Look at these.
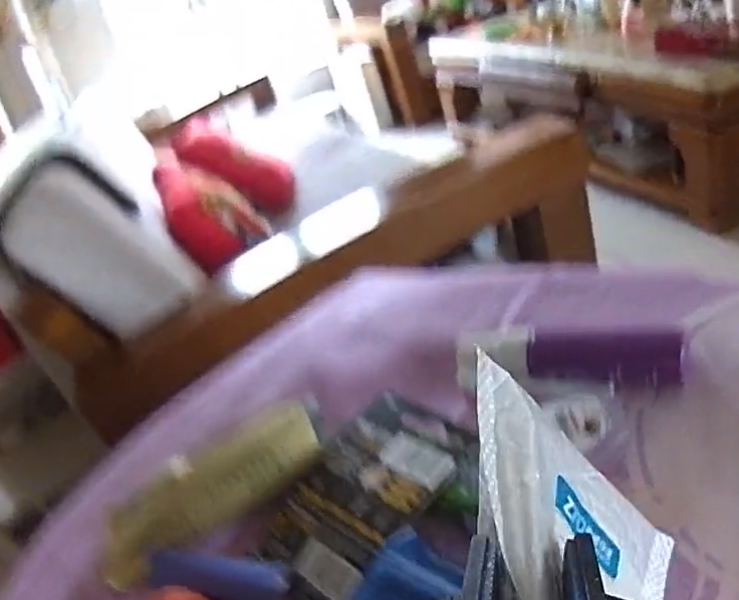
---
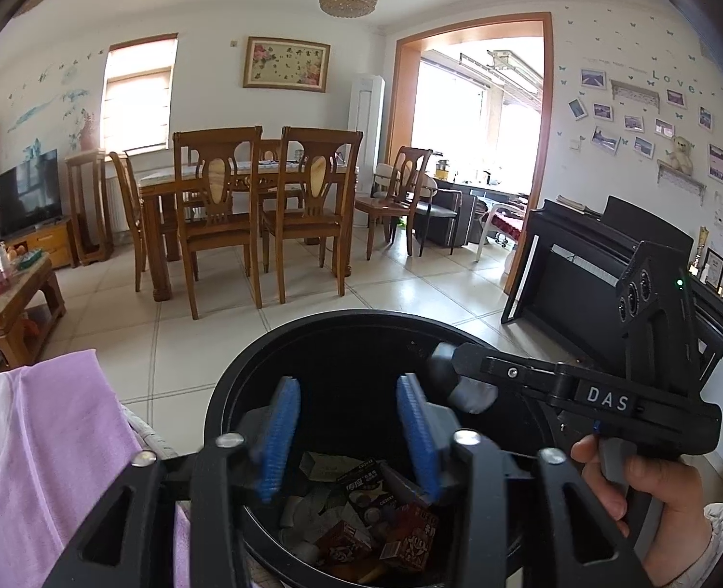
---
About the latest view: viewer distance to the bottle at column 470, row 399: 0.21 m
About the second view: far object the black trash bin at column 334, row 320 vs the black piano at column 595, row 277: the black piano
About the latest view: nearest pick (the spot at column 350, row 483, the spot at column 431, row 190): the spot at column 350, row 483
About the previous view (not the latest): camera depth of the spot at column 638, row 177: 1.75 m
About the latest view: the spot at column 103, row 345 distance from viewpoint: 1.19 m
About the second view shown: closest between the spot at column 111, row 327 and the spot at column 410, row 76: the spot at column 111, row 327
